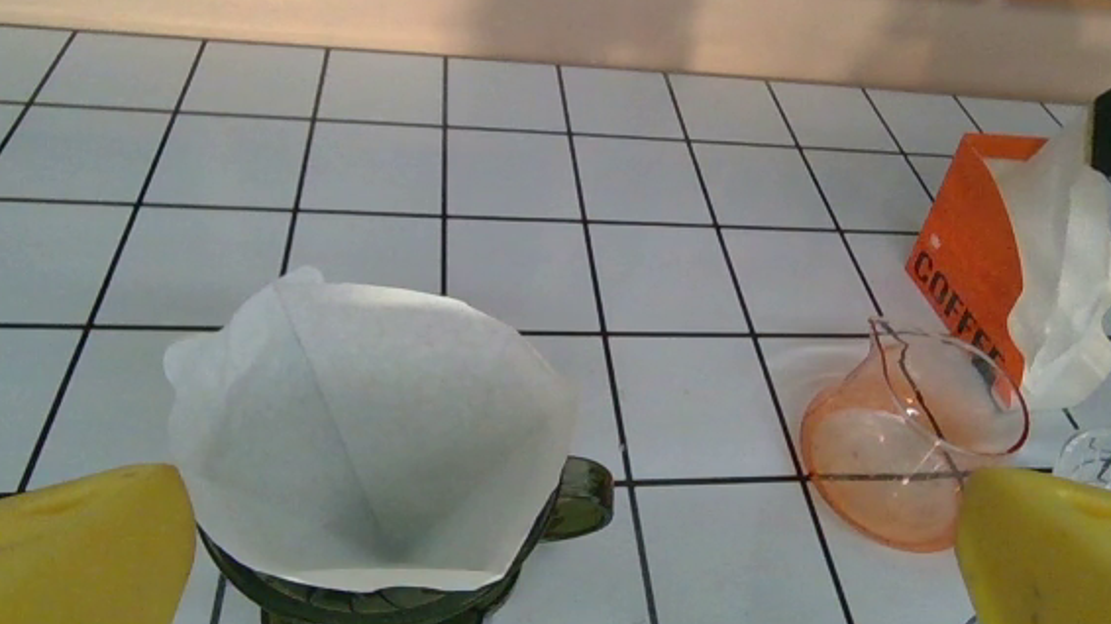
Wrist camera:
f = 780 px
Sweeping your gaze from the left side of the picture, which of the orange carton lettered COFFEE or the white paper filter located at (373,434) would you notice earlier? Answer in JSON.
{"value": "the white paper filter"}
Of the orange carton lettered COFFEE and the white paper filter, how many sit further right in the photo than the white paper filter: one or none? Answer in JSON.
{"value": "one"}
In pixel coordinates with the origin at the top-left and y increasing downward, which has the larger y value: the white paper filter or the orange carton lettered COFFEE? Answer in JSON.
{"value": "the white paper filter"}
